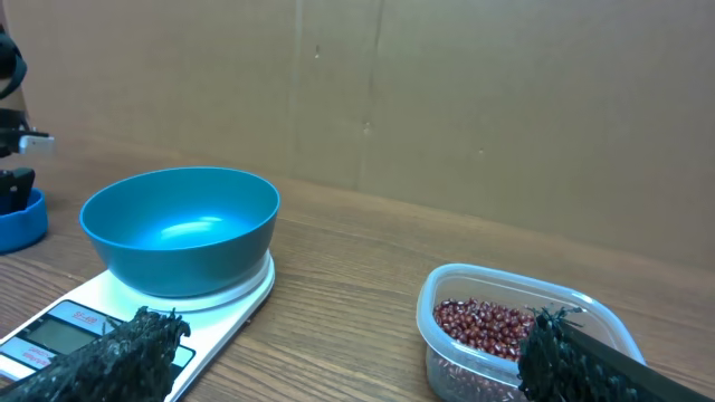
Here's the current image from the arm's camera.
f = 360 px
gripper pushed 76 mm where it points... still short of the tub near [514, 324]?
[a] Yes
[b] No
[a] Yes
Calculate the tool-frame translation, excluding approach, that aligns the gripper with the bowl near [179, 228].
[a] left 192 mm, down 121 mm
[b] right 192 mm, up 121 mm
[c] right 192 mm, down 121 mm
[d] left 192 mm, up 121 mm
[a] left 192 mm, down 121 mm
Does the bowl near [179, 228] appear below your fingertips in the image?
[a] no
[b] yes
[a] no
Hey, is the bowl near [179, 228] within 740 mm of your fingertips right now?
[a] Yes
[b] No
[a] Yes
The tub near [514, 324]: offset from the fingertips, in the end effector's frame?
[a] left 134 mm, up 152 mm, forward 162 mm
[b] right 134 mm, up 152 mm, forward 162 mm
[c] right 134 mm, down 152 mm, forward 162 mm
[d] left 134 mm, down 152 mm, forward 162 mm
[c] right 134 mm, down 152 mm, forward 162 mm
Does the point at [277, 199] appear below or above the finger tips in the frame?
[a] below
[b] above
[b] above
